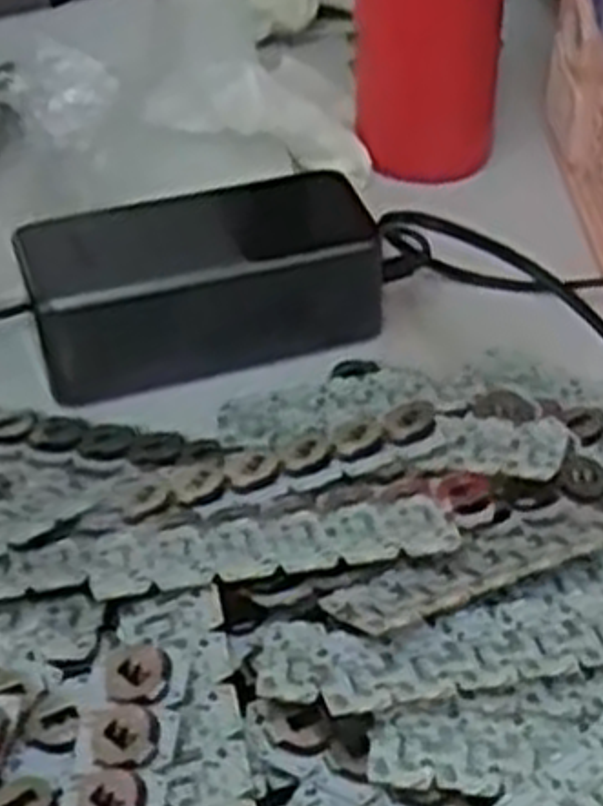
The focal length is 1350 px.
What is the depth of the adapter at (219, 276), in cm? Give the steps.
Edge pixels: (33, 321), (379, 241)
True span ≈ 13.5 cm
Apparent span = √((379 − 33)² + (321 − 241)²) = 355 px
Depth = focal length × true span ÷ apparent span = 1350 × 13.5 ÷ 355 = 51.3 cm
